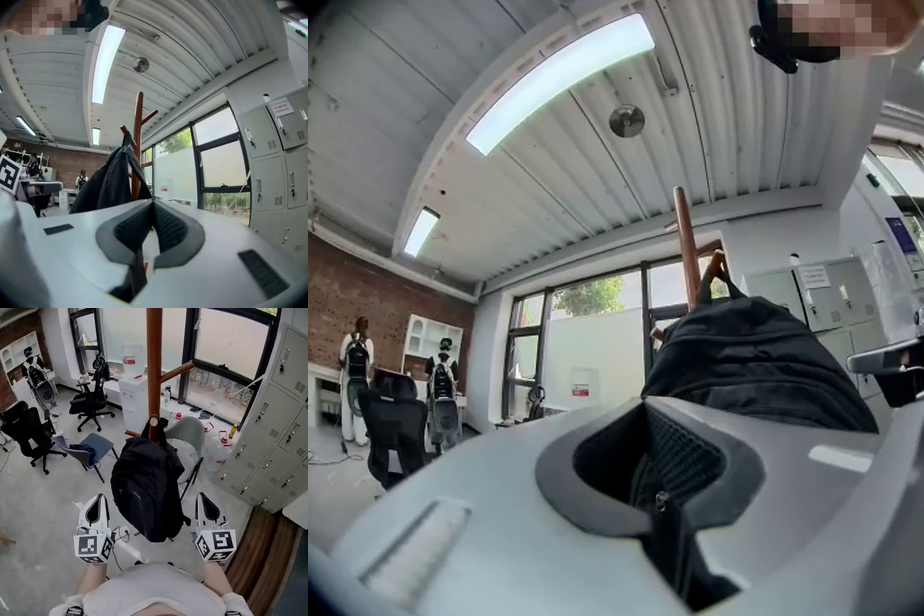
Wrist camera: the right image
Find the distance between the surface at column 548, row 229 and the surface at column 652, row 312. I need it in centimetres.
169.3 cm
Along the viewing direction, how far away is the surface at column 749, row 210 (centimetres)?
152.6 cm
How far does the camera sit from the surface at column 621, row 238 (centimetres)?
220.0 cm
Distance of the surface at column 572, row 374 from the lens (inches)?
67.7 in
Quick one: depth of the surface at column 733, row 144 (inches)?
43.7 in
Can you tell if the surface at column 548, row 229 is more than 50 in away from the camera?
Yes
